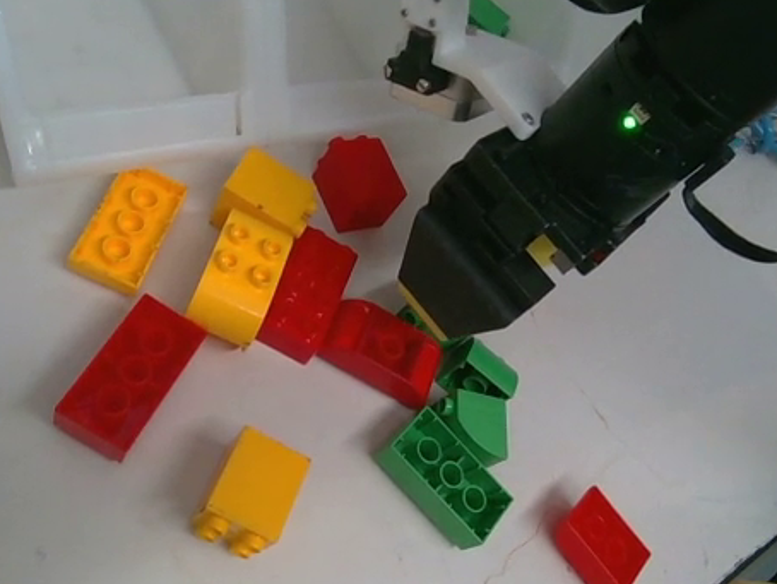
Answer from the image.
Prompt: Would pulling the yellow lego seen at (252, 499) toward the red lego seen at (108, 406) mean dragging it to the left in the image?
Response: yes

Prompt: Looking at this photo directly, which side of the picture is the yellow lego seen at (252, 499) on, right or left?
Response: left

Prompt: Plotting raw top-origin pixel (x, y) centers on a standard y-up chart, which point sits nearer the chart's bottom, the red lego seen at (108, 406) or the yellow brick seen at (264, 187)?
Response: the yellow brick

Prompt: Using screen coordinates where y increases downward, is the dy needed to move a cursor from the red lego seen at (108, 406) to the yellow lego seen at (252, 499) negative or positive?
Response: positive

